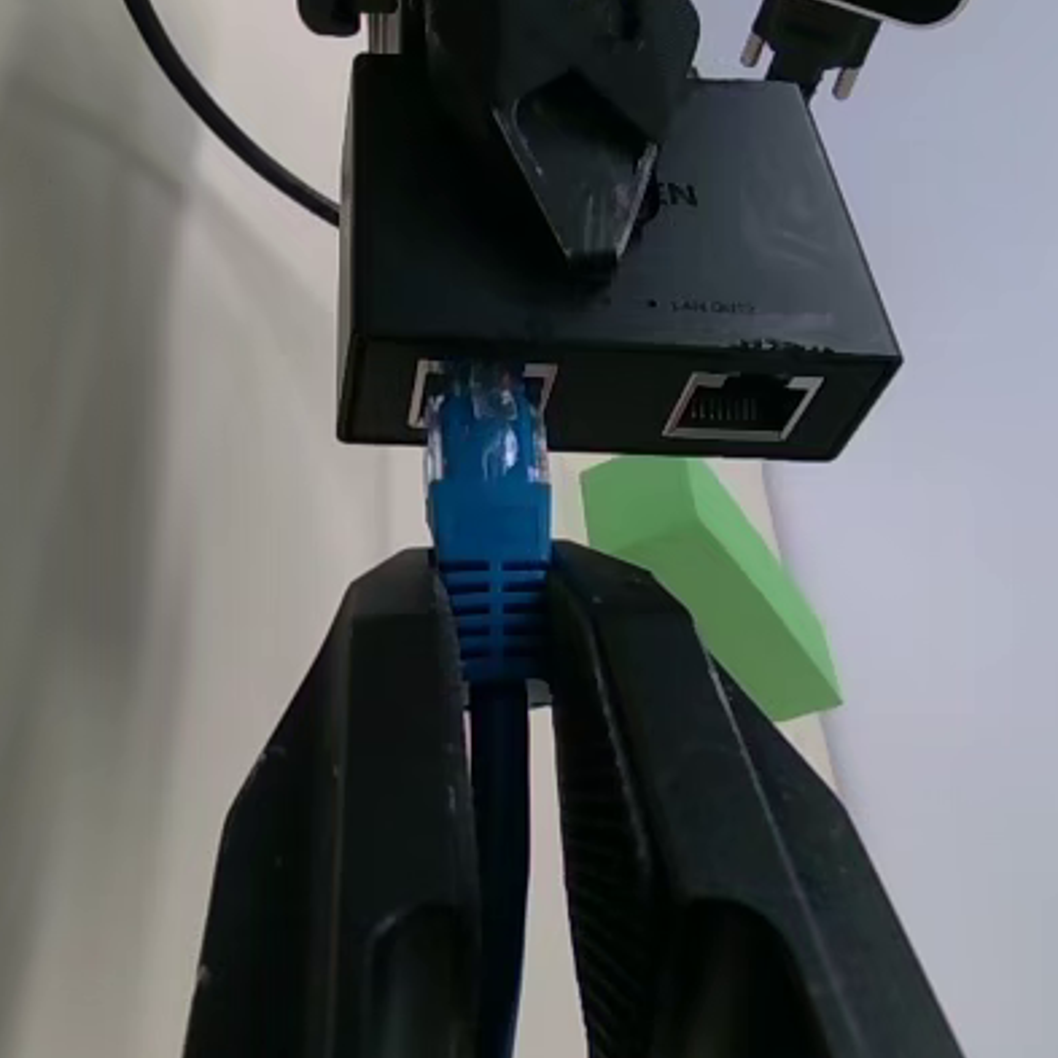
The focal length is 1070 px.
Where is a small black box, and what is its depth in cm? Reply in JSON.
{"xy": [733, 337], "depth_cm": 9.8}
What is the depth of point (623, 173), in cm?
10.1
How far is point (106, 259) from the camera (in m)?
0.220
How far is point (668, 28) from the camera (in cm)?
10.6
